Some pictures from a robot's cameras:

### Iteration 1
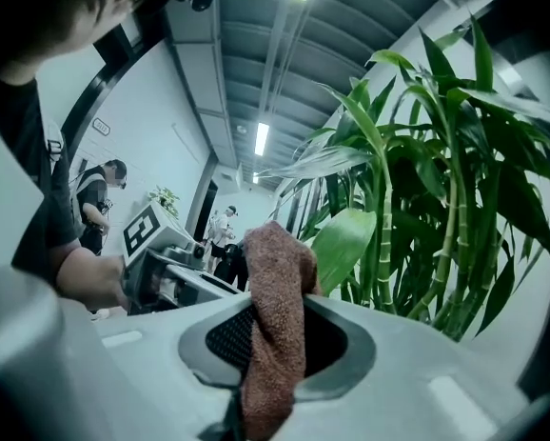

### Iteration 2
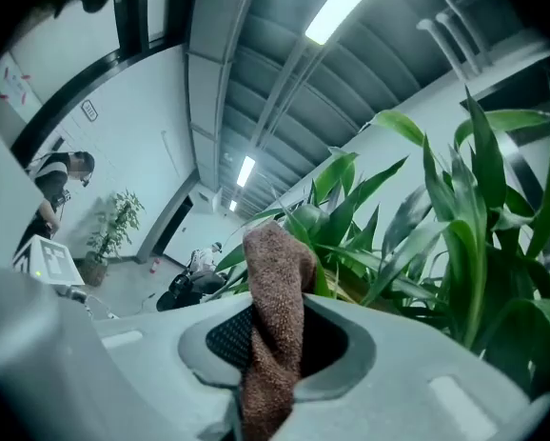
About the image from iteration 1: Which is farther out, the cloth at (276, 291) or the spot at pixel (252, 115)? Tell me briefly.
That would be the spot at pixel (252, 115).
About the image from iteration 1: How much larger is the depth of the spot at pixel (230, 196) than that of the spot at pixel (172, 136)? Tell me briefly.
About 2.49 metres.
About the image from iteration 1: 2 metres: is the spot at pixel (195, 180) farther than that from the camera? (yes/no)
Yes.
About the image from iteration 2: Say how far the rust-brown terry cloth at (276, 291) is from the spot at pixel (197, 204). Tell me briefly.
My estimate is 5.16 metres.
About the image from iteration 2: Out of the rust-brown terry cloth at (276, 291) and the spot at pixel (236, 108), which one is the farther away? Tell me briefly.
The spot at pixel (236, 108) is further.
